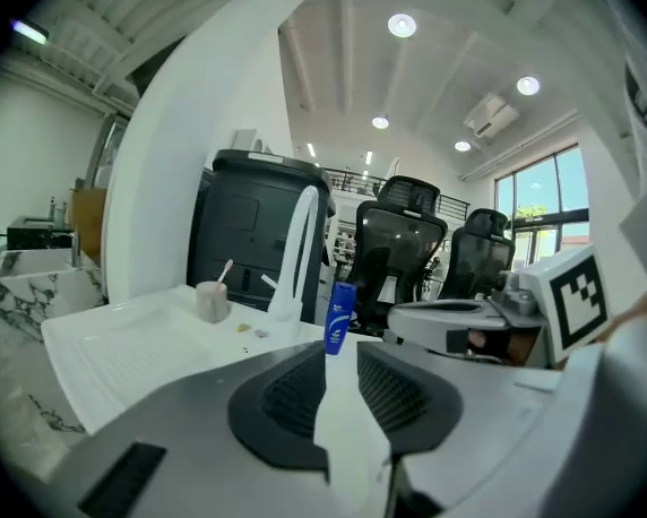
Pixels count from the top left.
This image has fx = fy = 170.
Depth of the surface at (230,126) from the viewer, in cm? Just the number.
145.5
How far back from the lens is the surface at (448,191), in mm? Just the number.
4957
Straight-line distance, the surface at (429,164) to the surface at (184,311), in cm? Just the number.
688.7
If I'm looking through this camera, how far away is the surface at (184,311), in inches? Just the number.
16.1
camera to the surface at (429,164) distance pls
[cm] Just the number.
481.4
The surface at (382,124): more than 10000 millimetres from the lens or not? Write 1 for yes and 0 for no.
0
